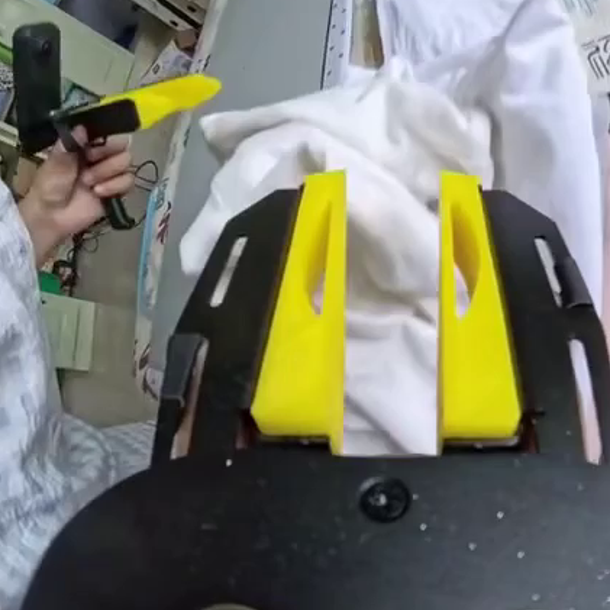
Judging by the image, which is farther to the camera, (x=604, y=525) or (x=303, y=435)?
(x=303, y=435)

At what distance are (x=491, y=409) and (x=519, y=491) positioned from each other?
1.7cm

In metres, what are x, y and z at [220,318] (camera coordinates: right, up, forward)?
(-0.017, -0.003, 0.084)

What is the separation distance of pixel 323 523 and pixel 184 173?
0.960 metres

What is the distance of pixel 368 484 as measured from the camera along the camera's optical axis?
5.5 centimetres

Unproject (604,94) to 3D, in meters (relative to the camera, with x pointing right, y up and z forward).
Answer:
(0.313, 0.206, 0.305)

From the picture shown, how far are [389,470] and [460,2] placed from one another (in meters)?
0.575

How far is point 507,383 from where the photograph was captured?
65 mm

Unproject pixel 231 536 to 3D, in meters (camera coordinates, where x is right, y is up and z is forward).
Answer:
(-0.011, -0.032, 0.053)

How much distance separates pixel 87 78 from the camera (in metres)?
2.081

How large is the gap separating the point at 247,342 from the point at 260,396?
0.037ft

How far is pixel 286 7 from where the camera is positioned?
0.746 meters

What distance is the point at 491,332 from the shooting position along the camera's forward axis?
72mm

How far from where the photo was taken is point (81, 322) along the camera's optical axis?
2398mm

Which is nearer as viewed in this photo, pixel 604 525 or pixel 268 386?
pixel 604 525

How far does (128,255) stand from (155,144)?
2.112ft

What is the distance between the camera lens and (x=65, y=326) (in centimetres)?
231.2

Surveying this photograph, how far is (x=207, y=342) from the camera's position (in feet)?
0.268

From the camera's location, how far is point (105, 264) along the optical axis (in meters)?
2.445

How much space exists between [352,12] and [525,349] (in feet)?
2.390

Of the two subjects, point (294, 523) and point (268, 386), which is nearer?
point (294, 523)
